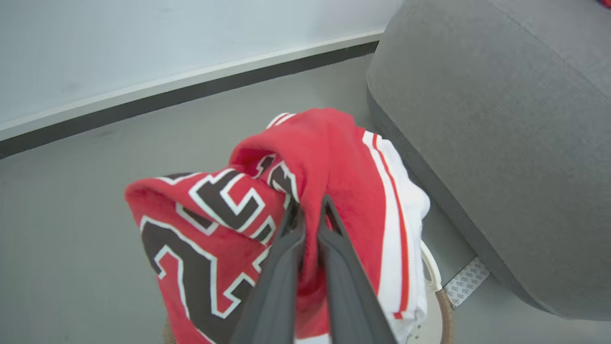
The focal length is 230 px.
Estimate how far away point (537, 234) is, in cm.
30.0
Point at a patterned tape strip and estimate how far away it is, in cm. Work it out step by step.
Position in the image: (466, 282)
Endpoints: (458, 274), (474, 291)
Apparent size = √((474 − 458)² + (291 − 274)²) = 23 px
Physical size ≈ 4.4 cm
Distance = focal length × physical size ÷ apparent size = 230 × 4.4 ÷ 23 = 44.0 cm
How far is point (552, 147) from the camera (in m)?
0.259
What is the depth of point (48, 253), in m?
0.372
